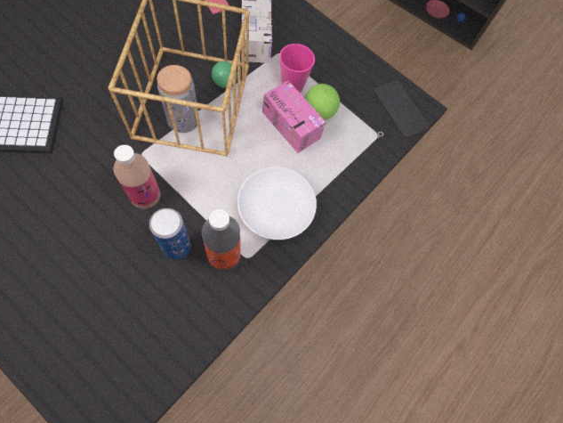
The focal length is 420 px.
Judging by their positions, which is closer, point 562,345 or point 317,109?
point 317,109

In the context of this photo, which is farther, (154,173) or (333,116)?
(333,116)

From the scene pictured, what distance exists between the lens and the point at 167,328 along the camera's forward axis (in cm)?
76.9

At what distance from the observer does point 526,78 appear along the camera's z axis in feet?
6.57

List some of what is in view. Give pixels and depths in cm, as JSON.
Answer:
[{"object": "box", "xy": [258, 25], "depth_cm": 97.0}, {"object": "bottle", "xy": [136, 177], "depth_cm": 74.4}, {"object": "cup", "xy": [298, 62], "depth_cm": 97.1}]

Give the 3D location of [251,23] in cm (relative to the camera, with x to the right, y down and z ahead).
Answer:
(-6.8, -42.6, 97.0)

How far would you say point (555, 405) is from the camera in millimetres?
1433

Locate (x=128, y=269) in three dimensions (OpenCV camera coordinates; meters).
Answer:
(-0.285, 0.108, 0.804)

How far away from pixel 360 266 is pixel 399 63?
101.5 cm

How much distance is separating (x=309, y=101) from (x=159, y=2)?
1.567 feet

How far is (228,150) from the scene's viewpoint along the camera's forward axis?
2.975ft

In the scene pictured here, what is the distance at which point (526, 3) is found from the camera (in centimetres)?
220.7

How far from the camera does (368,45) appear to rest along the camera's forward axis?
1990 millimetres

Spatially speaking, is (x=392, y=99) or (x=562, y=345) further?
(x=562, y=345)

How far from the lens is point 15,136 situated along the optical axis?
2.863 feet

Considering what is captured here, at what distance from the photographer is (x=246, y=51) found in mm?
956

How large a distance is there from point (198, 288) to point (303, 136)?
1.202ft

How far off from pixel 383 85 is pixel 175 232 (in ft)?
2.05
